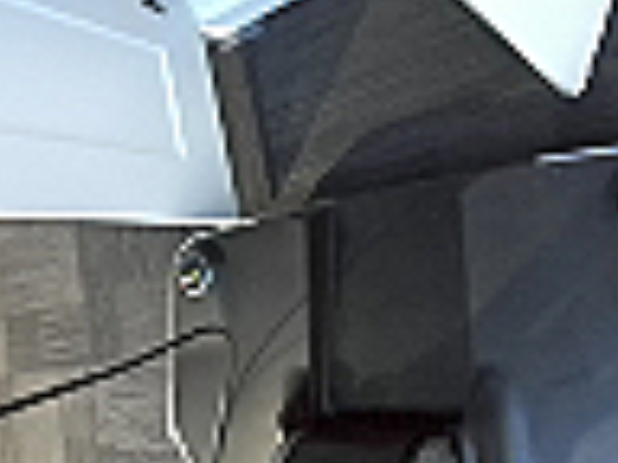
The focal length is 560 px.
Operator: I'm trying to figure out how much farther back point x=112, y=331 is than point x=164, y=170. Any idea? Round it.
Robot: About 14 inches.
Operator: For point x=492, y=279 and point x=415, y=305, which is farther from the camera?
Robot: Point x=415, y=305.
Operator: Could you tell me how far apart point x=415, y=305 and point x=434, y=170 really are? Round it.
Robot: About 12 inches.
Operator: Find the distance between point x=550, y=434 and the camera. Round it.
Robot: About 18 inches.
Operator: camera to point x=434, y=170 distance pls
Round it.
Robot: About 33 inches.
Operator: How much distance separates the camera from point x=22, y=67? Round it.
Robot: About 31 inches.
